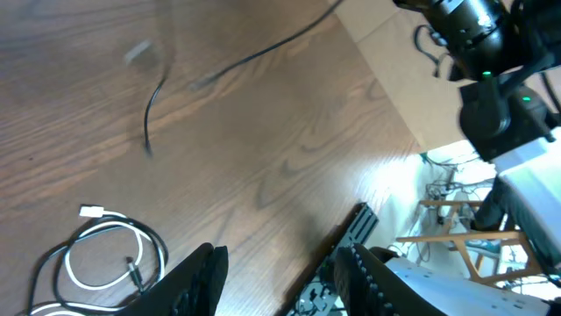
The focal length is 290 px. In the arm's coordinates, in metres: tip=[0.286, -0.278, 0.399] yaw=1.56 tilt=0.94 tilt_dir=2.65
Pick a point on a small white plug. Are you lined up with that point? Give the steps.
Small white plug: at (90, 211)
Going straight down, the gripper lands at: (131, 257)
Gap right in the picture ≈ -0.064 m
Gap up in the picture ≈ 0.061 m
Picture right, in the arm's axes = (cos(yaw), sin(yaw)) = (cos(1.56), sin(1.56)) = (0.011, 1.000)
Picture up, in the arm's axes = (-sin(yaw), cos(yaw)) = (-1.000, 0.011)
Move = gap right * picture right + gap up * picture up = -0.064 * (0.011, 1.000) + 0.061 * (-1.000, 0.011) = (-0.062, -0.063) m
New position = tip + move = (0.286, -0.278) + (-0.062, -0.063) = (0.224, -0.341) m
Length of the move = sqrt((-0.062)^2 + (-0.063)^2) = 0.088 m
Lined up (within 0.02 m)? 0.088 >= 0.02, so no
